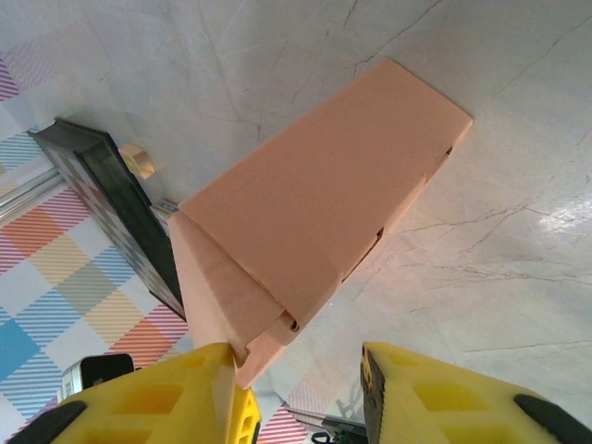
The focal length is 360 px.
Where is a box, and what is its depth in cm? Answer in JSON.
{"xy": [274, 235], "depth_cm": 9.4}
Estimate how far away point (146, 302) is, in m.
0.799
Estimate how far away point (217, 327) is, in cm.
9.6
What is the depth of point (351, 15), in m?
0.135
